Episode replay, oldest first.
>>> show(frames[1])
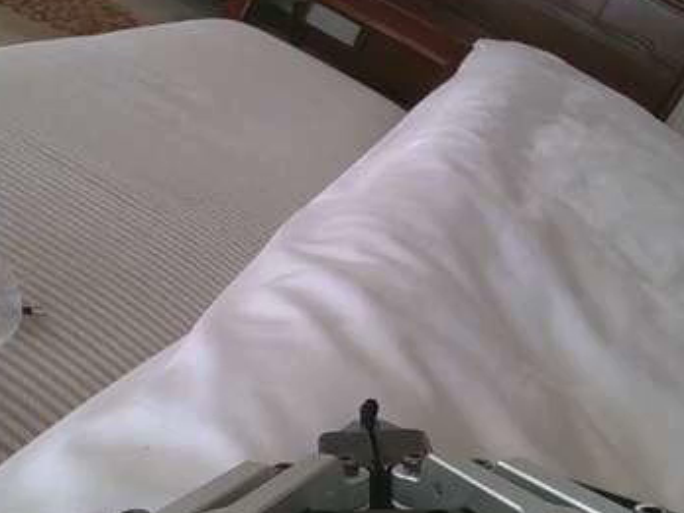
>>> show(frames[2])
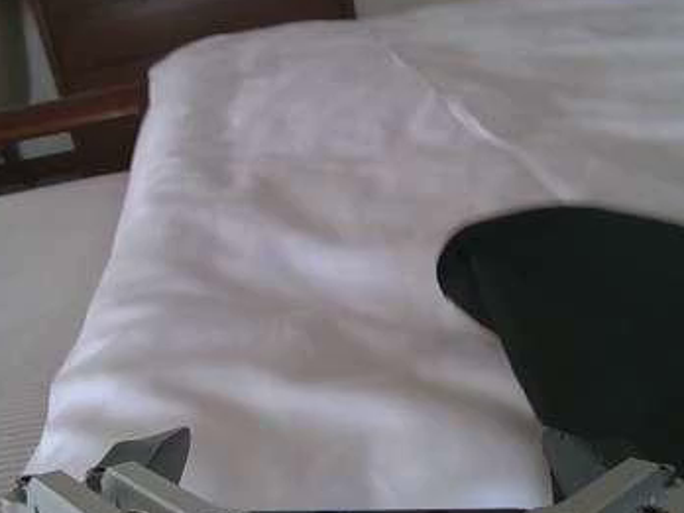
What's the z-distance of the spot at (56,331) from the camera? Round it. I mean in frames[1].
The depth of the spot at (56,331) is 0.50 m.
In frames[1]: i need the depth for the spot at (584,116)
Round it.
From where the picture was taken, the spot at (584,116) is about 1.10 m away.
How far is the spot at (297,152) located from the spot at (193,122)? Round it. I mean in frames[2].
Straight-line distance, the spot at (297,152) to the spot at (193,122): 0.25 m.
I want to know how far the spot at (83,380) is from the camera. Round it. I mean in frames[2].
Along the camera's viewing axis, the spot at (83,380) is 0.39 m out.
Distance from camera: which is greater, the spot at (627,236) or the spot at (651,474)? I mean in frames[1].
Ranking the spot at (627,236) and the spot at (651,474) by depth, the farther comes out as the spot at (627,236).
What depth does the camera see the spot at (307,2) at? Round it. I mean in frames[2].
The depth of the spot at (307,2) is 2.88 m.
